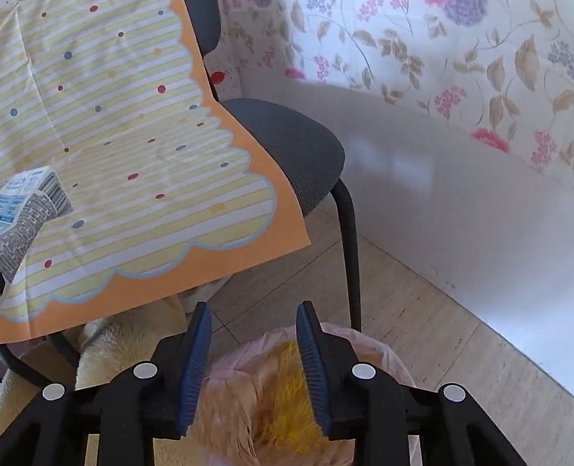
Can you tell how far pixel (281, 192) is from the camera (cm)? That's 29.6 centimeters.
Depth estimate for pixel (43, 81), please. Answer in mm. Roughly 359 millimeters from the viewpoint.
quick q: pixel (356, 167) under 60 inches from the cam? Yes.
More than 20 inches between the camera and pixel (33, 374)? No.
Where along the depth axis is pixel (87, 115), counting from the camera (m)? It's 0.437 meters away.
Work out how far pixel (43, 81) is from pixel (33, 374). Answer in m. Straight line: 0.463 meters.
